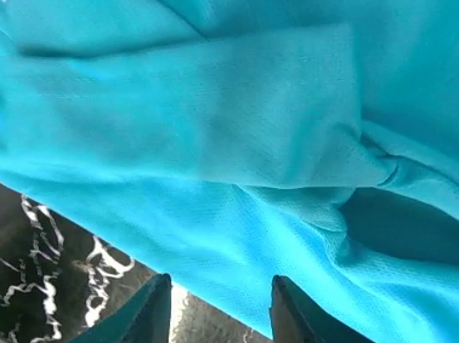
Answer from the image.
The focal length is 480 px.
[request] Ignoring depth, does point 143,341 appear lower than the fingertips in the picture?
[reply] Yes.
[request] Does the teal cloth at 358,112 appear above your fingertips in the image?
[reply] Yes.
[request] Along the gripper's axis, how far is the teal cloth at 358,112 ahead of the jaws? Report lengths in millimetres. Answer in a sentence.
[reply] The fingertips would come level with the teal cloth at 358,112 after a forward move of 35 millimetres.
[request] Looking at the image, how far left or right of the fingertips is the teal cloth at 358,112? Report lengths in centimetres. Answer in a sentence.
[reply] To line the gripper up with the teal cloth at 358,112, it needs to move 4.2 centimetres right.
